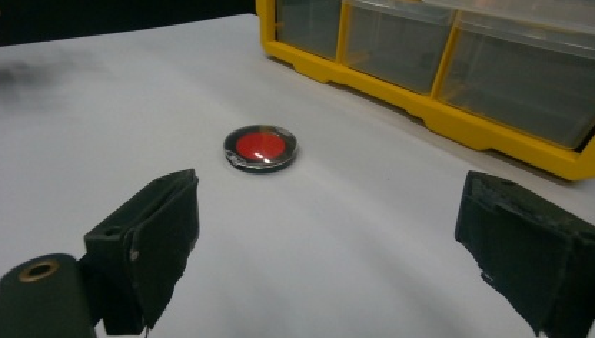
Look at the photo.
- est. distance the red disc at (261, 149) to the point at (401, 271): 14 cm.
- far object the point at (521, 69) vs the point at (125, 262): The point at (521, 69).
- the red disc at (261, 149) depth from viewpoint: 25 cm.
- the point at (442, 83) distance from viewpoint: 29 cm.
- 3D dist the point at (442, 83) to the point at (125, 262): 30 cm.
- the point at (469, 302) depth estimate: 16 cm.
